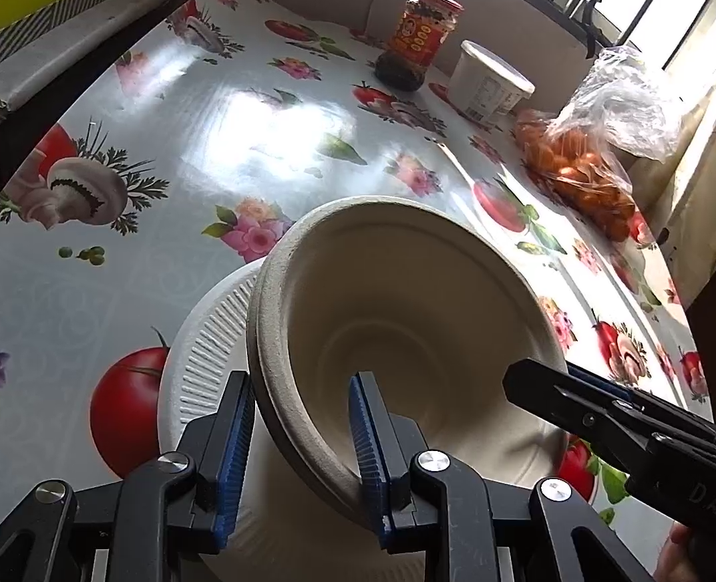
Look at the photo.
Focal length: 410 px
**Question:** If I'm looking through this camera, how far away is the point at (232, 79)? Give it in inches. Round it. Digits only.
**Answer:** 13

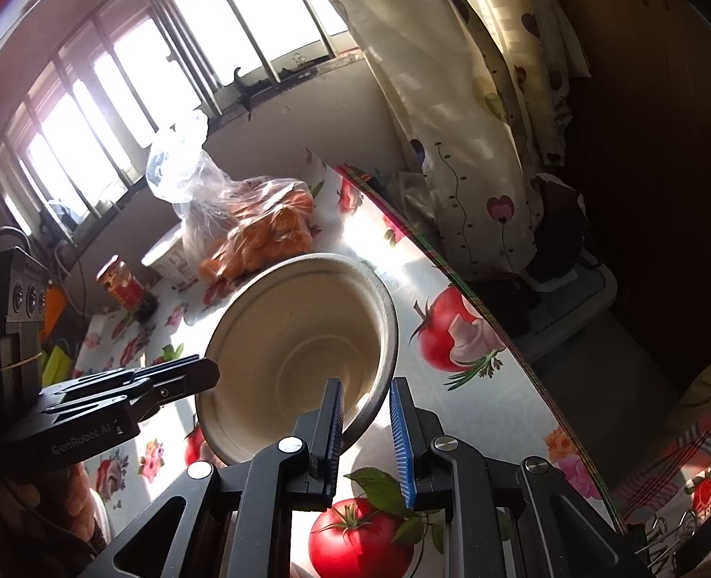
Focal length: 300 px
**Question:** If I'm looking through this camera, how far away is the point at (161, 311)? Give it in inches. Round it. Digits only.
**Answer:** 19

